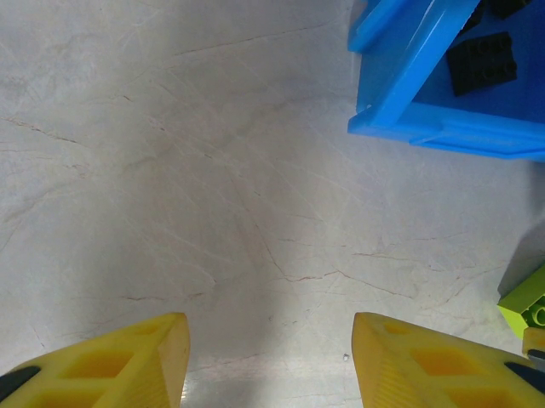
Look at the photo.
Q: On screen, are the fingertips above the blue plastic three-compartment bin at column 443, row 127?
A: no
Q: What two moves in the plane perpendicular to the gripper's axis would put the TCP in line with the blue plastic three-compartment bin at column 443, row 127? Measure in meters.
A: right: 0.092 m / up: 0.032 m
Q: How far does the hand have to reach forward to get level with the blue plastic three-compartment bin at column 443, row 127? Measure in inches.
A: ~4.2 in
